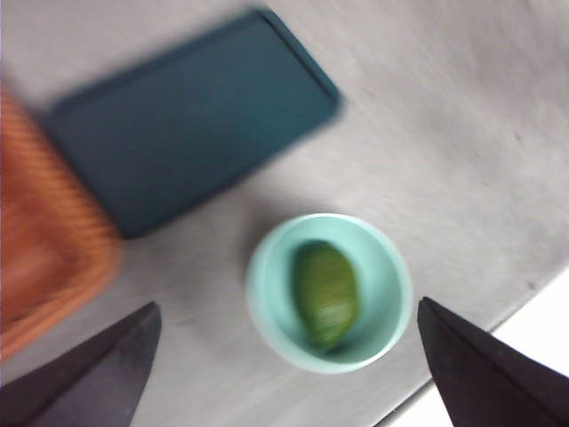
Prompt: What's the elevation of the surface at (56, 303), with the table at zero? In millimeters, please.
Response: Approx. 55mm.

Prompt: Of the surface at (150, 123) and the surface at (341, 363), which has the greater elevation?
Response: The surface at (341, 363).

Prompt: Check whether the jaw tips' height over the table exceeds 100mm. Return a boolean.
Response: True.

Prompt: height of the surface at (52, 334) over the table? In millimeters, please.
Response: Approx. 0mm.

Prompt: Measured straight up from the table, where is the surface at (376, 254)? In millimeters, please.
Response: Approx. 41mm.

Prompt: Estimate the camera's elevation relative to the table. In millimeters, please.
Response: Approx. 357mm.

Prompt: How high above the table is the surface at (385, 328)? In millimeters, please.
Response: Approx. 44mm.

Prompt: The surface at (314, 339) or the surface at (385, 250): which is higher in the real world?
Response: The surface at (385, 250).

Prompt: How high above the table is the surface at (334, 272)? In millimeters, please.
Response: Approx. 45mm.

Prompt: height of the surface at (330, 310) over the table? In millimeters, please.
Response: Approx. 43mm.

